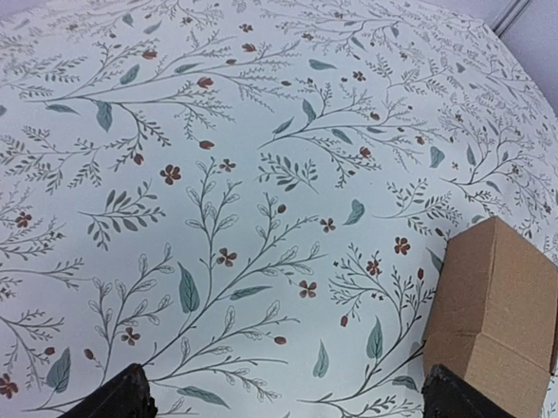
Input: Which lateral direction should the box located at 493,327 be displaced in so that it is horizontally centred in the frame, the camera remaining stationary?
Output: left
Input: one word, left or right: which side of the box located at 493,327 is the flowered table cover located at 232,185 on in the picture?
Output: left
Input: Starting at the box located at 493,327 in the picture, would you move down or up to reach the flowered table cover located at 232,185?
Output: up
